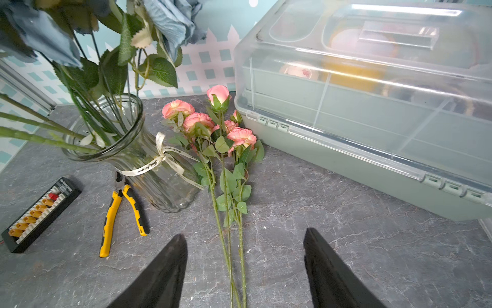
**Question:** What's the distance from my viewpoint to the yellow-handled pliers at pixel (123,189)? Answer in a sentence.
**Answer:** Relative to the camera, the yellow-handled pliers at pixel (123,189) sits at a depth of 38.9 centimetres.

**Question:** Where does the yellow-handled pliers at pixel (123,189) sit laterally compared with the fingertips? Answer in a sentence.
**Answer:** Measured sideways from the fingers, the position of the yellow-handled pliers at pixel (123,189) is 27.0 centimetres to the left.

**Question:** How far am I from the pink bloom at pixel (178,106), measured at the fingertips? Answer in a sentence.
**Answer:** The pink bloom at pixel (178,106) sits 39.2 centimetres from the gripper's fingertips.

**Question:** To get the tool pointing straight at the plastic box at pixel (362,82), which way do I go and by how much? Answer in a sentence.
**Answer:** Pointing the fingers straight at the plastic box at pixel (362,82) calls for a shift of 14.3 centimetres to the right and 6.2 centimetres up.

**Question:** I need the approach-axis distance from the fingertips to the plastic box at pixel (362,82). Answer in a sentence.
**Answer:** Only counting the approach direction, the plastic box at pixel (362,82) is forward of the fingertip plane by 15.5 centimetres.

